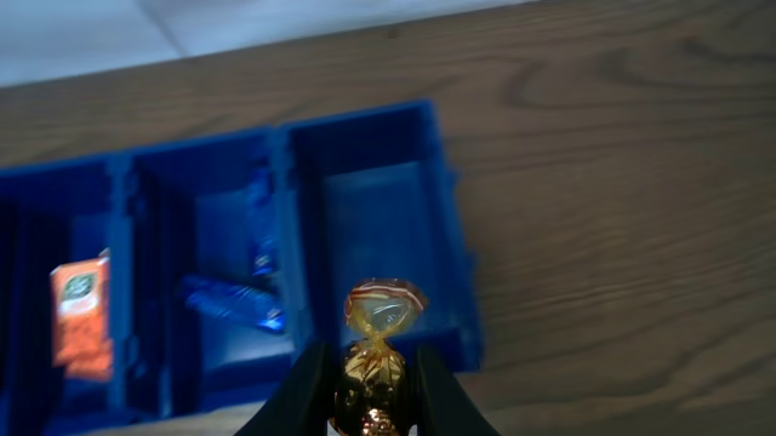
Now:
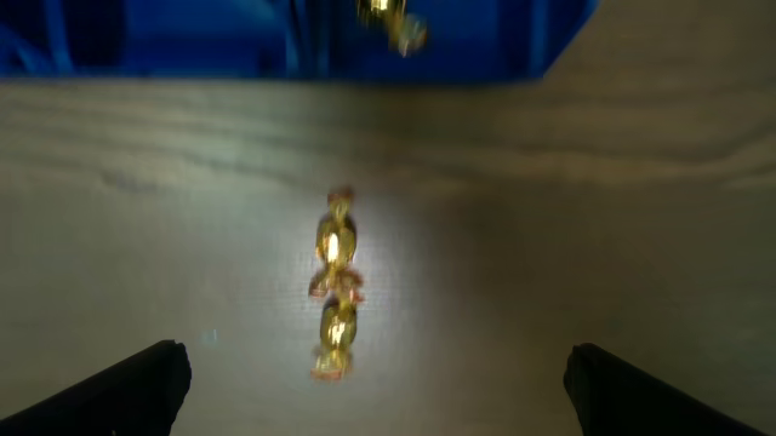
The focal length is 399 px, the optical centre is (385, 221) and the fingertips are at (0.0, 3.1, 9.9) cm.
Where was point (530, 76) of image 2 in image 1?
[471, 370]
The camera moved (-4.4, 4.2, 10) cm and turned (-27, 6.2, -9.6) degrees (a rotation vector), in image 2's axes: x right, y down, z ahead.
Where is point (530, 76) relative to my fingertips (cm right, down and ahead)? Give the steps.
Same point in image 1: (471, 370)
Lens distortion: small
Without the rotation = (471, 370) rotated by (27, -6.2, 9.6) degrees = (413, 183)
Parallax in x = 413 − 530 = -117 px
Pixels from centre = 413 − 385 = 28 px
Depth = (focal length × move right − pixels from centre × move ahead) ÷ parallax = (399 × (-4.4) − 28 × 10) ÷ (-117) = (-1755.6 − 280) ÷ (-117) = -2035.6 ÷ (-117) = 17.4 cm
Right of the camera = (x − centre x) × depth ÷ focal length = (530 − 385) × 17.4 ÷ 399 = 6.3 cm
Down from the camera = (y − centre y) × depth ÷ focal length = (76 − 221) × 17.4 ÷ 399 = -6.3 cm
From the fingertips = (right, down, depth) − fingertips = (6.3, -6.3, 17.4) − (0.0, 3.1, 9.9) = (6.3, -9.4, 7.5) cm
Is that point where the fingertips would close? no
